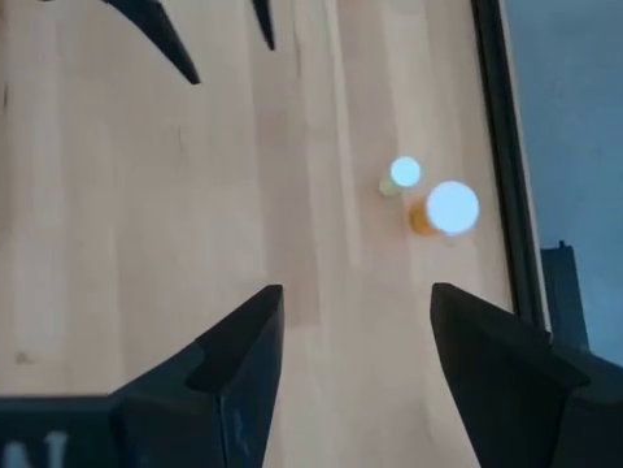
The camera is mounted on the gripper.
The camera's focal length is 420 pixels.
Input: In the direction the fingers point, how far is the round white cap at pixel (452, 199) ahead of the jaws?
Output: 10.0 inches
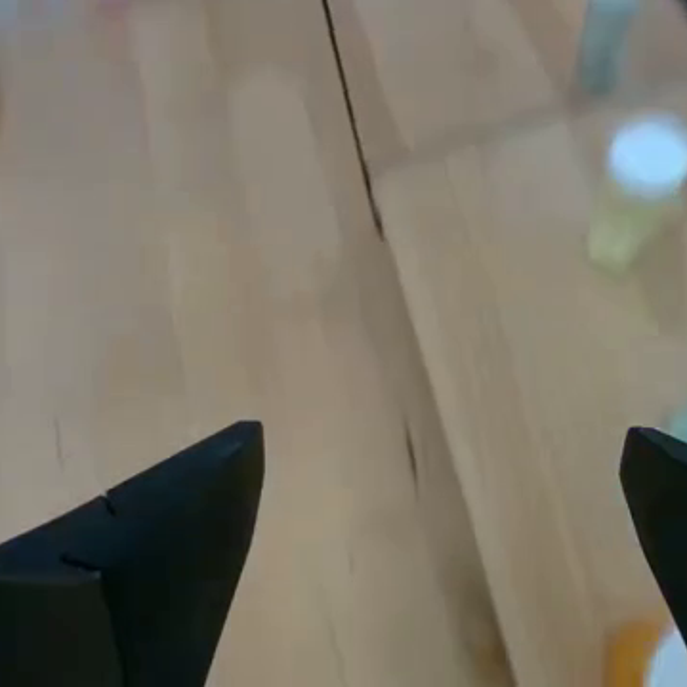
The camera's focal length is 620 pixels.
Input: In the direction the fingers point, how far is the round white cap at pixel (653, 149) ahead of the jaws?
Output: 4.6 inches
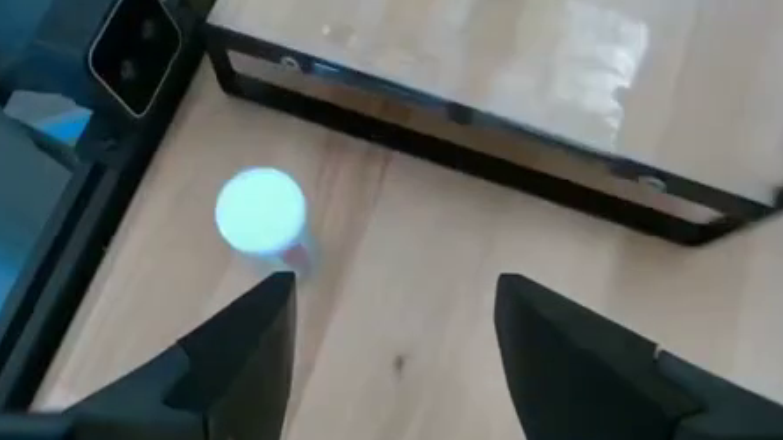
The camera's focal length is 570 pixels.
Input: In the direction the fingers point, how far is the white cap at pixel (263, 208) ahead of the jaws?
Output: 2.4 inches
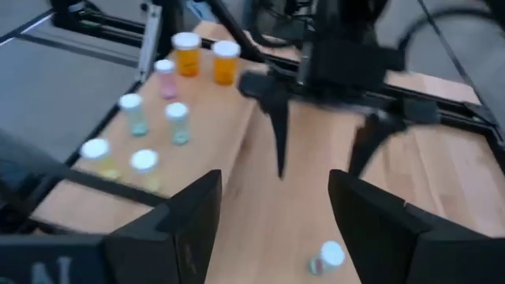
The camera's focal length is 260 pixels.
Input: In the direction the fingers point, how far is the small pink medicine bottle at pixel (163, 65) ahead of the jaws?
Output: 12.1 inches
